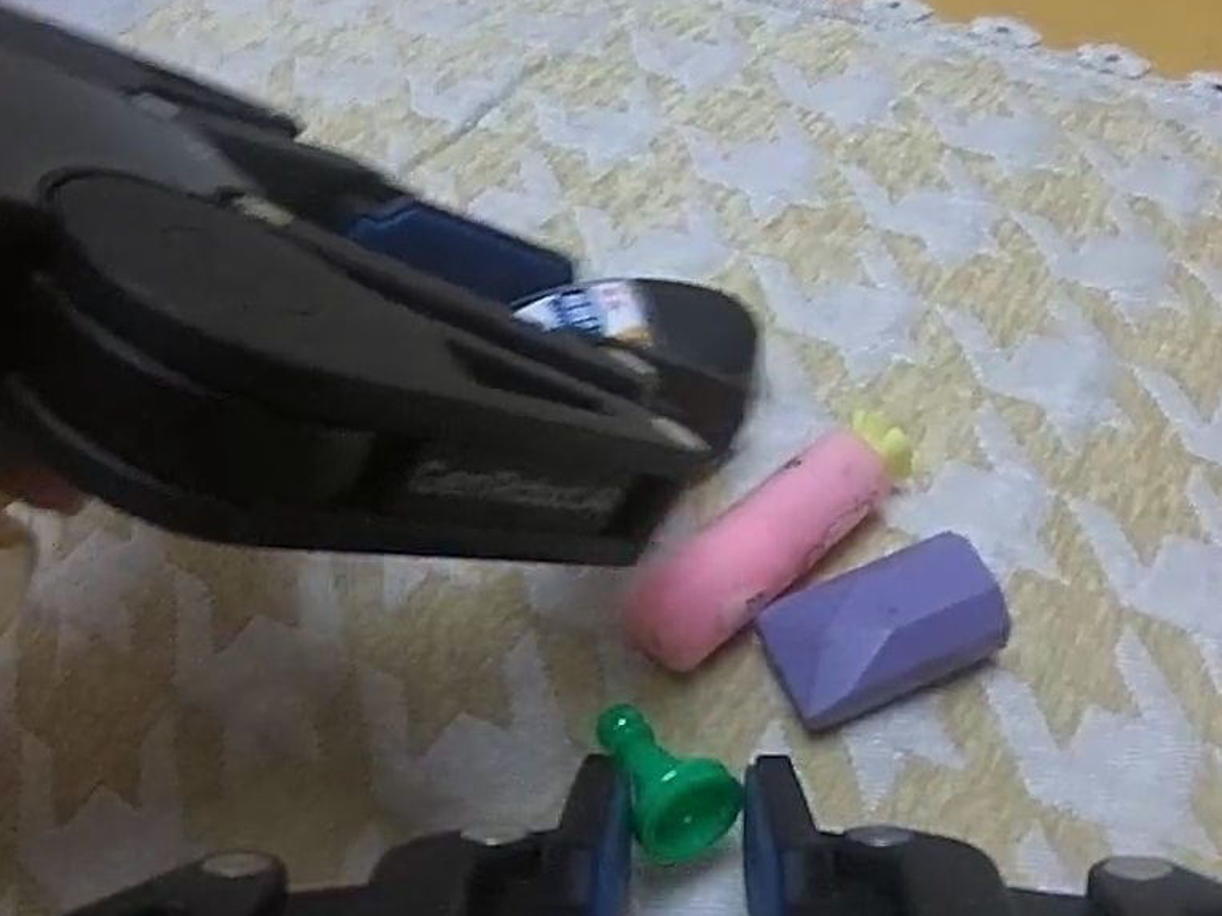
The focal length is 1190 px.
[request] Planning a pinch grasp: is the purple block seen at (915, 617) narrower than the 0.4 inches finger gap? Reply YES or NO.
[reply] NO
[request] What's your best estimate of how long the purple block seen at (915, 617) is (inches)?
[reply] ~1.5 inches
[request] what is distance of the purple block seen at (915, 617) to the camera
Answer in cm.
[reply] ~18.6 centimetres
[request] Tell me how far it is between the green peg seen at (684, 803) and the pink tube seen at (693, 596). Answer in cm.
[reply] ~4.7 centimetres
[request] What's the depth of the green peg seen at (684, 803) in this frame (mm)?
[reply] ~150 millimetres
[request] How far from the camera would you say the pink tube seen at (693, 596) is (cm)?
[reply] ~19.0 centimetres
